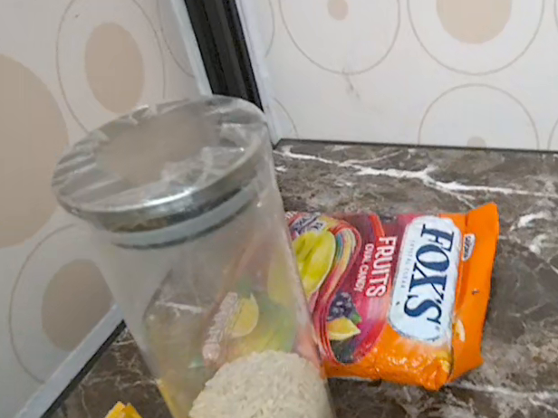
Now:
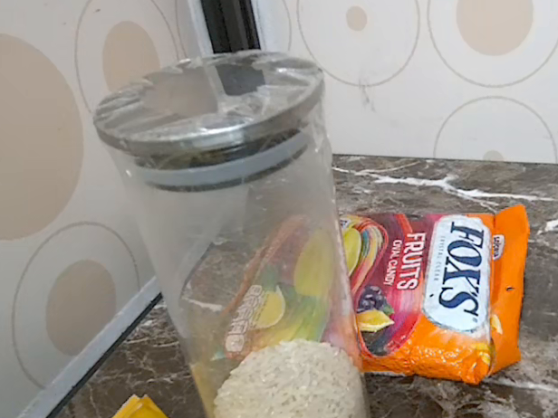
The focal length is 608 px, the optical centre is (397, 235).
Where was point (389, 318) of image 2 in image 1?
[356, 327]
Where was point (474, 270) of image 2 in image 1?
[440, 275]
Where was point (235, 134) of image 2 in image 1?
[177, 202]
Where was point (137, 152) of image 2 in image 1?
[89, 219]
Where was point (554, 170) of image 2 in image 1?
[533, 160]
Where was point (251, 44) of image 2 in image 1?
[234, 35]
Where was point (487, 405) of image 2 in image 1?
[448, 409]
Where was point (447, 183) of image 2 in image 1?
[426, 174]
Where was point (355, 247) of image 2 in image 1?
[329, 252]
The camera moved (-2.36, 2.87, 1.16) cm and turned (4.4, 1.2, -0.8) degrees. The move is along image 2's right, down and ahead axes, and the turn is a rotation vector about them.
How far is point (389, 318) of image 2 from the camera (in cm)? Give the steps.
Match in image 1: (356, 327)
Lens distortion: small, but non-square pixels can throw off triangulation
Depth by eye ~ 28.7 cm
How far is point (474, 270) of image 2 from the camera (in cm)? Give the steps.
Match in image 1: (440, 275)
Lens distortion: small
Without the rotation = (440, 275) rotated by (-4.4, -1.2, 0.8) degrees = (427, 323)
Disparity in y = 323 - 270 = 53 px
Pixels from centre = 323 - 235 = 88 px
Depth = (focal length * move down - pixels from centre * move ahead) / disparity = (608 * 2.87 - 88 * 1.16) / 53 = (1744.96 - 102.08) / 53 = 1642.88 / 53 = 31.0 cm
